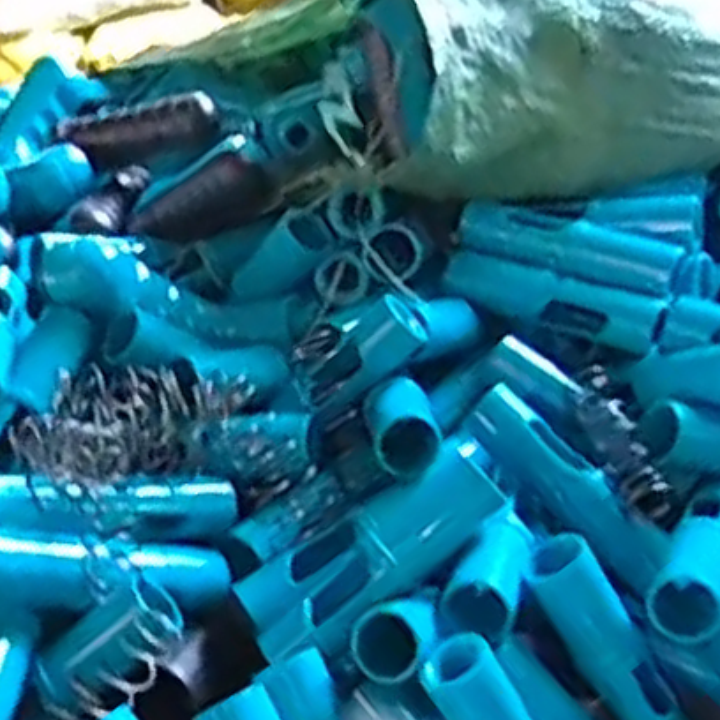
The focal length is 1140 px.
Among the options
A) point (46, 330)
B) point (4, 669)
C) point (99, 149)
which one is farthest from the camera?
point (99, 149)

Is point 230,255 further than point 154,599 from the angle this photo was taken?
Yes

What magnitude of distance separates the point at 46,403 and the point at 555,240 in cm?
27.5

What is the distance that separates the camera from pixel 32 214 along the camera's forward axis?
28.71 inches

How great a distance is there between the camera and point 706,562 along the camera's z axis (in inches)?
19.48

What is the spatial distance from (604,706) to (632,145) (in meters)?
0.30

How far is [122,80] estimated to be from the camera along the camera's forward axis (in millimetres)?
897

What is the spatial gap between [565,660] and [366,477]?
0.13 meters

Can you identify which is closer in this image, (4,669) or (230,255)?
(4,669)

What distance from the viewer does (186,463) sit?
0.54 m

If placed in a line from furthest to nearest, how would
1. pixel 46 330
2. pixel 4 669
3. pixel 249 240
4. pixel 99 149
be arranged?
1. pixel 99 149
2. pixel 249 240
3. pixel 46 330
4. pixel 4 669

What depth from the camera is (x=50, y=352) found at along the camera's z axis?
564 millimetres

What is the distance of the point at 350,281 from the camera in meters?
0.62

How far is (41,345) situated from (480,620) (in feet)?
0.85

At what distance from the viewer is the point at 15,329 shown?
1.960 ft

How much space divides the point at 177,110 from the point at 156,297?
0.17 metres

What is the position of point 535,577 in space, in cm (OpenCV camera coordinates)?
(7.3, 9.1, 46.9)

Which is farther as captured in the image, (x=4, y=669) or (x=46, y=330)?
(x=46, y=330)

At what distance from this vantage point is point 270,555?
1.665ft

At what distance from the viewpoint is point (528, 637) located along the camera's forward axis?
492 millimetres

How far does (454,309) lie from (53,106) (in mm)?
386

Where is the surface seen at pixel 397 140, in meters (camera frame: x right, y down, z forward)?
(0.022, -0.123, 0.656)

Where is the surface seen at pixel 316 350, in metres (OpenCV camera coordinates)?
(-0.021, -0.004, 0.564)
